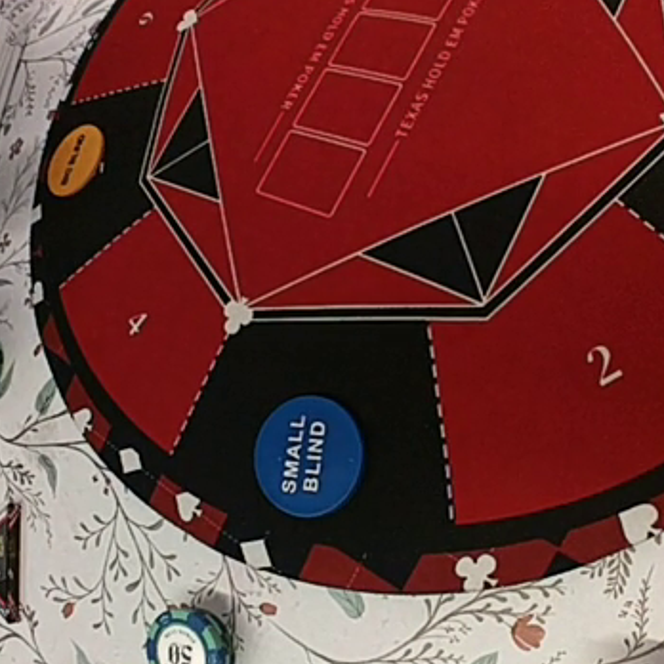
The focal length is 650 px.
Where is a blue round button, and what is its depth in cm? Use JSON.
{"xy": [308, 445], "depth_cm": 25.6}
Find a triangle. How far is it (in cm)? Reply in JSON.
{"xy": [491, 222], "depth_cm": 24.4}
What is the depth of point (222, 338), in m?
0.29
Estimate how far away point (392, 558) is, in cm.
23.7
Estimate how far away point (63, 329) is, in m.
0.34
